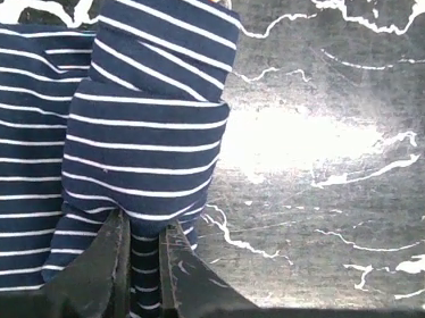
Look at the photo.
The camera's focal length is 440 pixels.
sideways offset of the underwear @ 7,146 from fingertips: Left: 4.8 centimetres.
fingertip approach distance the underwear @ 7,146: 2.1 centimetres.
